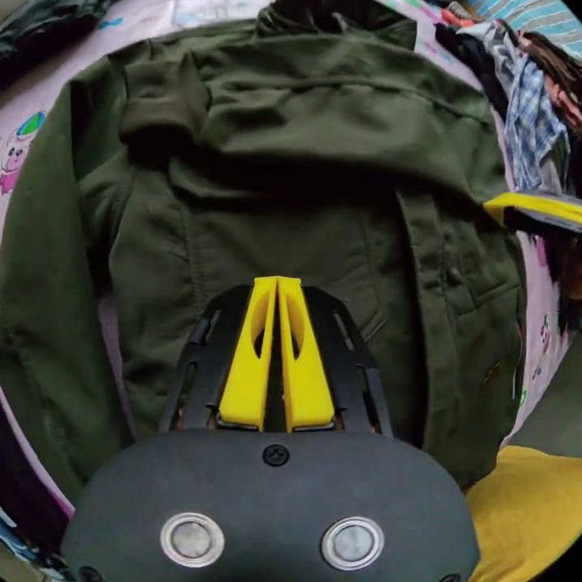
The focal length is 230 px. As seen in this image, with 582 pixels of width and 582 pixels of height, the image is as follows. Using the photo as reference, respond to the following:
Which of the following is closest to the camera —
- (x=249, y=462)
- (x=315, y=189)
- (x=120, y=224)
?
(x=249, y=462)

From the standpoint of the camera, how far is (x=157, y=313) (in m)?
0.14

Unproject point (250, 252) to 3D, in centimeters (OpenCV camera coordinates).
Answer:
(-3.0, -2.9, 16.5)

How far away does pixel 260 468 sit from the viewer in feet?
0.14

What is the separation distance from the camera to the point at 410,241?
18.5 centimetres

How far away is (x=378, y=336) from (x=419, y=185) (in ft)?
0.47

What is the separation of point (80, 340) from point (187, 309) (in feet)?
0.26

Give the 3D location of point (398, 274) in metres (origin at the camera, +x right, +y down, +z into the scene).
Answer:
(0.097, -0.014, 0.191)

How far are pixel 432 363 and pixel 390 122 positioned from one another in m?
0.22

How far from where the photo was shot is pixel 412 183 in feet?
0.59

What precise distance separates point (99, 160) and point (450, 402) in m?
0.40

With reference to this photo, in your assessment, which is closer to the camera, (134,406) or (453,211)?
(134,406)

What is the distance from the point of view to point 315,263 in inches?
6.99

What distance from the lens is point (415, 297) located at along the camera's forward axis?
0.19 meters

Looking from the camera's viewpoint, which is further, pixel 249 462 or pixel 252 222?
pixel 252 222

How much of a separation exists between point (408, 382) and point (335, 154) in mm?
213

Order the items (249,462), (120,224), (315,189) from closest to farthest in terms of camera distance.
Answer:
(249,462) < (120,224) < (315,189)

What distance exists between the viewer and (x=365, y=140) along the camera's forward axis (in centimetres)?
16.0

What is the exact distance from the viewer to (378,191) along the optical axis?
0.593ft

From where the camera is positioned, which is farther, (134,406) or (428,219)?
(428,219)

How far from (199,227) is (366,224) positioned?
0.14m

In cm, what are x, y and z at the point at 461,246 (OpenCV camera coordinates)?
(18.3, -4.5, 20.1)

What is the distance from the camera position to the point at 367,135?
0.529 feet
